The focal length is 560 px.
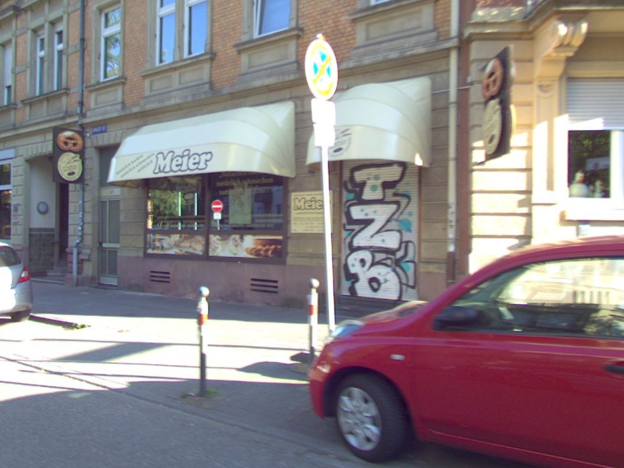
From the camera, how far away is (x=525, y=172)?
876 cm

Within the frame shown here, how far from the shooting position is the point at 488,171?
872cm

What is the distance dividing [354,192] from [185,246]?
168 inches

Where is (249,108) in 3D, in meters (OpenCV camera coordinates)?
(-1.20, -2.32, 10.51)

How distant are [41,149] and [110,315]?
7957 millimetres

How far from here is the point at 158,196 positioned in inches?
501

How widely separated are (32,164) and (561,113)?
14.6 meters

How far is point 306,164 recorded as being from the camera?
10502 mm

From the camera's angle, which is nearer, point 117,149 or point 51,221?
point 117,149

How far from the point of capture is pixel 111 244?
554 inches

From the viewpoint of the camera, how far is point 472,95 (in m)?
8.93

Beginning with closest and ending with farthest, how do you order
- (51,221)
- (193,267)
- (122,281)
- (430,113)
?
(430,113), (193,267), (122,281), (51,221)

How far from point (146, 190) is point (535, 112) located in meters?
8.23

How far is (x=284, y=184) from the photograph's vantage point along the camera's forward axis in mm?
10726

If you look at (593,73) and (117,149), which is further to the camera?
(117,149)

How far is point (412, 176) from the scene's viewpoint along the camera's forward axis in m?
9.43

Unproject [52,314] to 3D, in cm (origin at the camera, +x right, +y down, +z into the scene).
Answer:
(-488, 149, 997)

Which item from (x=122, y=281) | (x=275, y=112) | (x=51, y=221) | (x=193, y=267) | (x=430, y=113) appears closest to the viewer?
(x=430, y=113)

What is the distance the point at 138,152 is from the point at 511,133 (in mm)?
6992

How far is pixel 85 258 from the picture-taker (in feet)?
46.2

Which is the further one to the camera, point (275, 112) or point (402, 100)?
point (275, 112)

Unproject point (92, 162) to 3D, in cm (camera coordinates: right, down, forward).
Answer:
(-583, -185, 1414)

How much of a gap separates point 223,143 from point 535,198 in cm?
505
